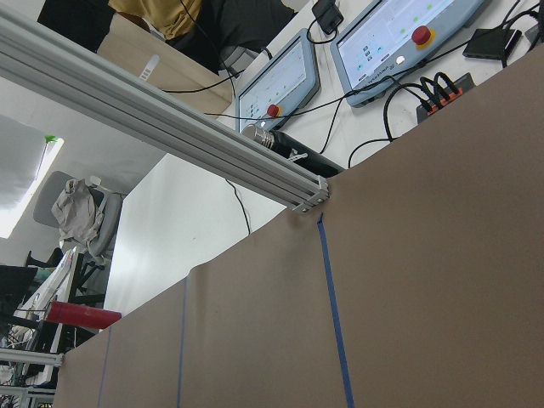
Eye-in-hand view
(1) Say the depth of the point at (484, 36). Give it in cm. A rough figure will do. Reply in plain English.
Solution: Looking through the camera, the point at (484, 36) is about 60cm away.
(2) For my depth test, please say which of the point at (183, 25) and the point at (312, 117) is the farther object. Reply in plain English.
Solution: Of the point at (183, 25) and the point at (312, 117), the one sitting further away is the point at (183, 25).
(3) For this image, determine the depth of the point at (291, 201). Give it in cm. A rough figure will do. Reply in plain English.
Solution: From the lens, the point at (291, 201) is about 60cm away.
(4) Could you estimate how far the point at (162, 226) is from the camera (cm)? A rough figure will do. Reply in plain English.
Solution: As far as I can tell, the point at (162, 226) is 133cm from the camera.
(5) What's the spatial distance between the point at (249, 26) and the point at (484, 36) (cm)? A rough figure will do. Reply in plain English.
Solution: Straight-line distance, the point at (249, 26) to the point at (484, 36): 88cm.
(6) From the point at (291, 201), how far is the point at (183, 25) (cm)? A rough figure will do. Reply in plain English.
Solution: The direct distance between the point at (291, 201) and the point at (183, 25) works out to 112cm.
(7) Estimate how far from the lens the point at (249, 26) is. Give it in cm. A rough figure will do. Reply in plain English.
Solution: The estimated depth of the point at (249, 26) from the camera is 131cm.
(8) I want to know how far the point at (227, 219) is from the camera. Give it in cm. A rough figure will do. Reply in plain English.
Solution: The camera sees the point at (227, 219) at a depth of 103cm.
